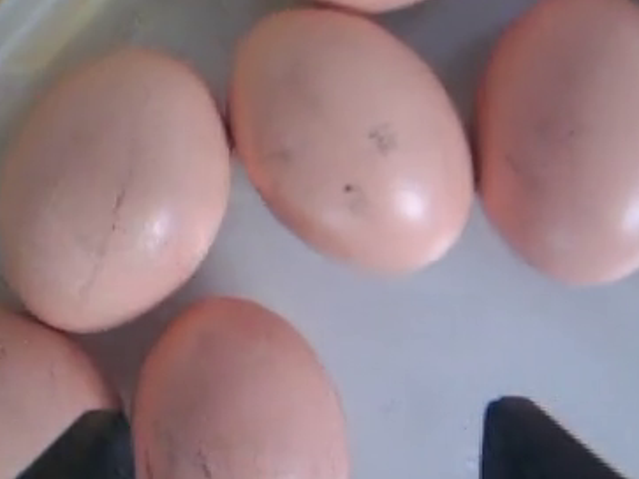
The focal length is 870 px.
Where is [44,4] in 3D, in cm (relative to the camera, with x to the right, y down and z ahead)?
(-4.3, -3.7, 13.6)

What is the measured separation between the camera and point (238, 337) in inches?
6.27

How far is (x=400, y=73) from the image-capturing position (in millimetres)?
157

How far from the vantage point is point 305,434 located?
0.520 feet

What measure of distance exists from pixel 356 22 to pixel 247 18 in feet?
0.13

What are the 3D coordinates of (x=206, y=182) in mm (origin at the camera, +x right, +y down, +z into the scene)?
(-21, -10, 158)

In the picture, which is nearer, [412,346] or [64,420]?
[64,420]

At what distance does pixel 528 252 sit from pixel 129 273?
0.07 m

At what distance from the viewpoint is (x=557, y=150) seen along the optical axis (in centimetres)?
15.6

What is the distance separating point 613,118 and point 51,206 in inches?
3.96

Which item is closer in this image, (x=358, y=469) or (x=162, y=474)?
(x=162, y=474)

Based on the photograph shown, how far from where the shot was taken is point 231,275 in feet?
0.66

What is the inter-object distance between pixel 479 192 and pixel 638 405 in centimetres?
7.7

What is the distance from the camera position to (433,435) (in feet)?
0.68

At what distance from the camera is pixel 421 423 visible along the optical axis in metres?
0.21

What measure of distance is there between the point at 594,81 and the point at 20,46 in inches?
3.92

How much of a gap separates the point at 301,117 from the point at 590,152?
0.170 feet

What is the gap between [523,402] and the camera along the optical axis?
0.378 ft

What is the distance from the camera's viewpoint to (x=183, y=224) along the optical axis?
0.16 meters

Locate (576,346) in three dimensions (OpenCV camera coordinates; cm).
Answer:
(6.1, 2.5, 20.9)
